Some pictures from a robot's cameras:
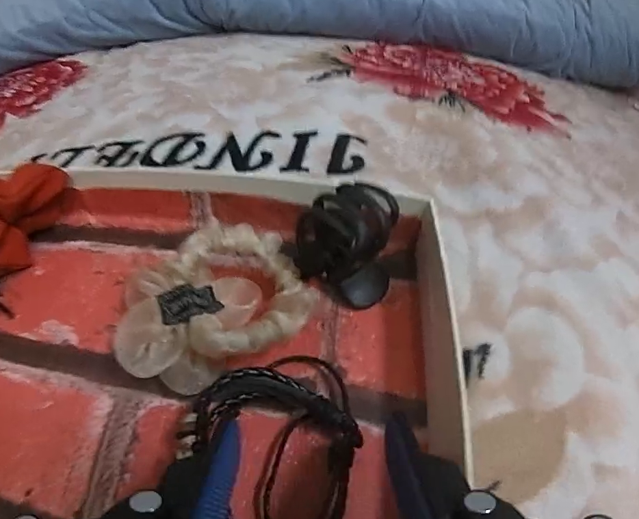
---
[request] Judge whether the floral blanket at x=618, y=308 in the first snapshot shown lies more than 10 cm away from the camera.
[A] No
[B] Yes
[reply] [B]
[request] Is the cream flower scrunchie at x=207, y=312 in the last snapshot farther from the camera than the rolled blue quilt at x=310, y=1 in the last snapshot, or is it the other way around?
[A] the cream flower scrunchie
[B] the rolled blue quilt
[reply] [B]
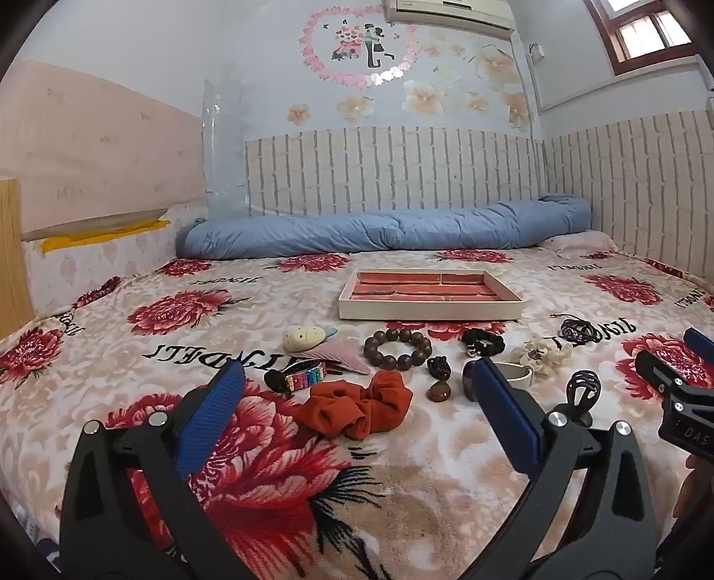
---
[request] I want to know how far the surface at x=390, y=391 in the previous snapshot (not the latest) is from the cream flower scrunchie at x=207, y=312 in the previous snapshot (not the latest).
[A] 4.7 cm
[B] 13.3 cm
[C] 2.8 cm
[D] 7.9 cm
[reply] [D]
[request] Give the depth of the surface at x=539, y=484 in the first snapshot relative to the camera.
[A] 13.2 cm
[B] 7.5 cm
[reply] [A]
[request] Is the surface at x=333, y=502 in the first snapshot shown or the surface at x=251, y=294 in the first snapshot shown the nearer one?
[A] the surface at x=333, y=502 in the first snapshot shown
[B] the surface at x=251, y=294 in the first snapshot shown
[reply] [A]
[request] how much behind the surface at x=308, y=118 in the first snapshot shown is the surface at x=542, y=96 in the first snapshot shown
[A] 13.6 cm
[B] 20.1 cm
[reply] [A]
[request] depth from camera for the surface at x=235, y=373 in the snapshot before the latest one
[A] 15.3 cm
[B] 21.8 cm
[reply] [A]
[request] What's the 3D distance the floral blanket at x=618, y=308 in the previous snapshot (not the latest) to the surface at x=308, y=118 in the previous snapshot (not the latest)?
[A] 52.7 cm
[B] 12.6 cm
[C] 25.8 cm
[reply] [C]
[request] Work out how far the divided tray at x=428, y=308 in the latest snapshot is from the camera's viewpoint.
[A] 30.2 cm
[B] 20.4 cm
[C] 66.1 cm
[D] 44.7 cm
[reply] [D]
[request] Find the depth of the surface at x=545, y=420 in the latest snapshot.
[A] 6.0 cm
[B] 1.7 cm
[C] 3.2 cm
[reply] [A]
